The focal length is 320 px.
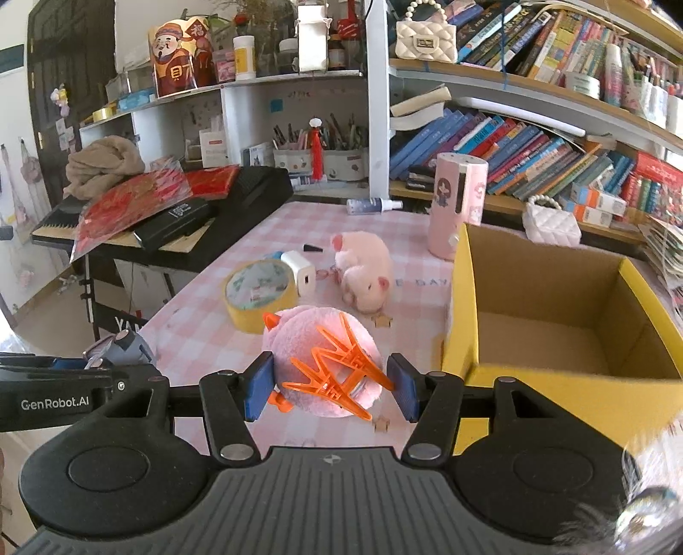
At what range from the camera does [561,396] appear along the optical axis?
0.158m

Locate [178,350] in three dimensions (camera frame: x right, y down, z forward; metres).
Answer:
(-0.179, 0.078, 0.341)

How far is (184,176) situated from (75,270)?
2016mm

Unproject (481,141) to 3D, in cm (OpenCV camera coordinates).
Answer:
(33.5, -31.5, 60.1)

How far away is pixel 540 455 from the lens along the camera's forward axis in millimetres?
48

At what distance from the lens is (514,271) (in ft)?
1.096

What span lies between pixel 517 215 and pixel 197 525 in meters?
0.738

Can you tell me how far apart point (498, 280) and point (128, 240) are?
0.682m

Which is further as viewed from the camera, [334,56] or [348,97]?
[348,97]

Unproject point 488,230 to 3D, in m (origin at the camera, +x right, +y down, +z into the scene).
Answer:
(0.177, -0.059, 0.322)

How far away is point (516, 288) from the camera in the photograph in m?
0.344

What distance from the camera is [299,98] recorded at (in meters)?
0.865

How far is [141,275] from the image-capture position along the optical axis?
1.178 metres

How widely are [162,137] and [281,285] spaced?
95.8cm

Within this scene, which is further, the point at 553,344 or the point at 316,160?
the point at 316,160

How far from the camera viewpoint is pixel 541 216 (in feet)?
1.718

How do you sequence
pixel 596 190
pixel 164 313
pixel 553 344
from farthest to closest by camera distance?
1. pixel 596 190
2. pixel 164 313
3. pixel 553 344

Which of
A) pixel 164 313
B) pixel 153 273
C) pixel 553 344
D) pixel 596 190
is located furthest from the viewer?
pixel 153 273

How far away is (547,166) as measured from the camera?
568 mm

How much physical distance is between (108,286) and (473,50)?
7.307 ft

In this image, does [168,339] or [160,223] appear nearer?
[168,339]

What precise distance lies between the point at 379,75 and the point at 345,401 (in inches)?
24.10

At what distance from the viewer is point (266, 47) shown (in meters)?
0.649
